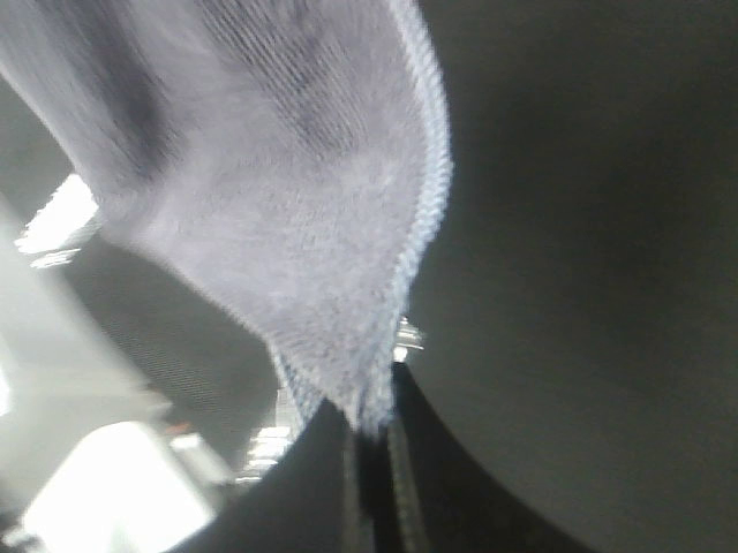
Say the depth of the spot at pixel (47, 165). 47.4 centimetres
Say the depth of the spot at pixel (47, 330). 44.1 centimetres
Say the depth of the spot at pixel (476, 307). 33.2 centimetres
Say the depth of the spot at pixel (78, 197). 45.6 centimetres
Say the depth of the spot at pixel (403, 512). 7.0 centimetres
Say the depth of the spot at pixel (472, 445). 31.8 centimetres
